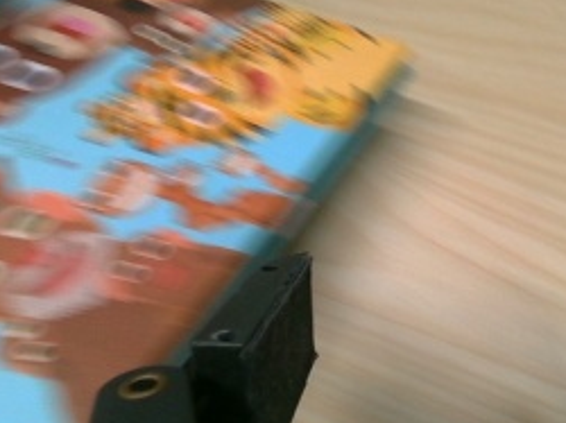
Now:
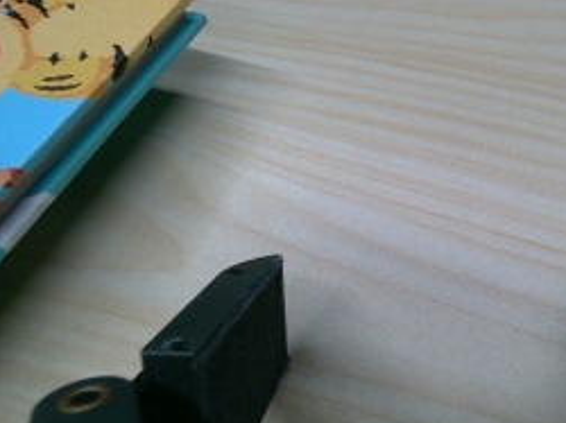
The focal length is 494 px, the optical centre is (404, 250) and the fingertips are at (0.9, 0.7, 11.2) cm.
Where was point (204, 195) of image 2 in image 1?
[400, 213]
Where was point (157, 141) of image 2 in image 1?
[360, 164]
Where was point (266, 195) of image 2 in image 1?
[450, 218]
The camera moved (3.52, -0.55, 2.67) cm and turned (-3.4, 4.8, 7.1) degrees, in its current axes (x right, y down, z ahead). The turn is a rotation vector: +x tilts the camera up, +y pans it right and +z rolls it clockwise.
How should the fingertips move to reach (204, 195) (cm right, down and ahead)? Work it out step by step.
Match in image 1: (400, 213)
Lens distortion: small
Corrected for the turn = (400, 213) rotated by (3.4, -4.8, -7.1) degrees = (352, 187)
Disparity in x = 352 - 204 = 148 px
Pixels from centre = 352 - 404 = -52 px
Depth = (focal length * move right - pixels from centre * move ahead) / disparity = (494 * 3.52 - (-52) * 2.67) / 148 = (1738.88 - (-138.84)) / 148 = 1877.72 / 148 = 12.7 cm
Right of the camera = (x - centre x) * depth / focal length = (204 - 404) * 12.7 / 494 = -5.1 cm
Down from the camera = (y - centre y) * depth / focal length = (195 - 250) * 12.7 / 494 = -1.4 cm
From the fingertips = (right, down, depth) - fingertips = (-5.1, -1.4, 12.7) - (0.9, 0.7, 11.2) = (-6.0, -2.1, 1.5) cm
Between the fingers? no
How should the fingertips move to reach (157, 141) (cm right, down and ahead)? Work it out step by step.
Match in image 1: (360, 164)
Lens distortion: small
Corrected for the turn = (360, 164) rotated by (3.4, -4.8, -7.1) degrees = (305, 141)
Disparity in x = 305 - 157 = 148 px
Pixels from centre = 305 - 404 = -99 px
Depth = (focal length * move right - pixels from centre * move ahead) / disparity = (494 * 3.52 - (-99) * 2.67) / 148 = (1738.88 - (-264.33)) / 148 = 2003.21 / 148 = 13.5 cm
Right of the camera = (x - centre x) * depth / focal length = (157 - 404) * 13.5 / 494 = -6.8 cm
Down from the camera = (y - centre y) * depth / focal length = (141 - 250) * 13.5 / 494 = -3.0 cm
From the fingertips = (right, down, depth) - fingertips = (-6.8, -3.0, 13.5) - (0.9, 0.7, 11.2) = (-7.7, -3.7, 2.3) cm
Between the fingers? no
